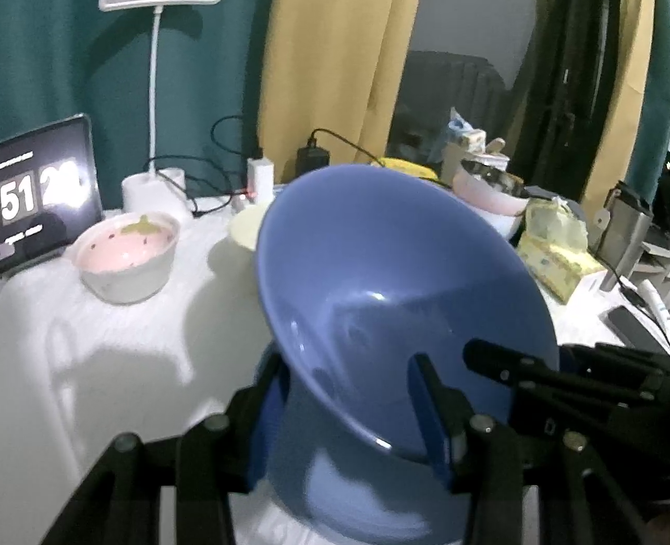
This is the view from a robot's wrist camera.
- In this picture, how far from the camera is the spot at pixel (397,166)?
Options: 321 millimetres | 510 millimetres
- 510 millimetres
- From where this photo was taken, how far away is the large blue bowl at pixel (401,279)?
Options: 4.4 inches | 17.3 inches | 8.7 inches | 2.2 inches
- 8.7 inches
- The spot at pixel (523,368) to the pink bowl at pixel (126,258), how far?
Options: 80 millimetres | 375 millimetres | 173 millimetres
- 375 millimetres
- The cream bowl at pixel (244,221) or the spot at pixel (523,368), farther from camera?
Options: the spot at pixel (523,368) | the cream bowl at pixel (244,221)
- the cream bowl at pixel (244,221)
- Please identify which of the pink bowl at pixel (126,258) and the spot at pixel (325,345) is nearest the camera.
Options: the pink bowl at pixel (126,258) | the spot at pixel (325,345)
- the spot at pixel (325,345)
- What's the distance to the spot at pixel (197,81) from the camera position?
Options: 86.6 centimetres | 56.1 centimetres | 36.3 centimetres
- 36.3 centimetres
